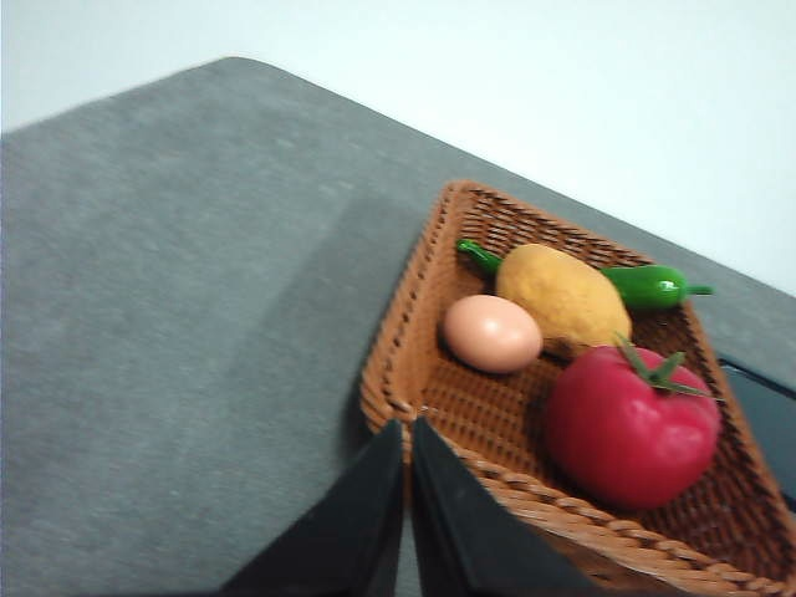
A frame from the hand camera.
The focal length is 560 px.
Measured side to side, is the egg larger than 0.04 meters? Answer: Yes.
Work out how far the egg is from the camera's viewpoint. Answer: 0.311 meters.
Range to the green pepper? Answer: 0.392 meters.
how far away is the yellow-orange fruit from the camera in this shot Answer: 0.342 meters.
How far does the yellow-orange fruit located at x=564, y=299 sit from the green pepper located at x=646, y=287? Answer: 0.087 meters.
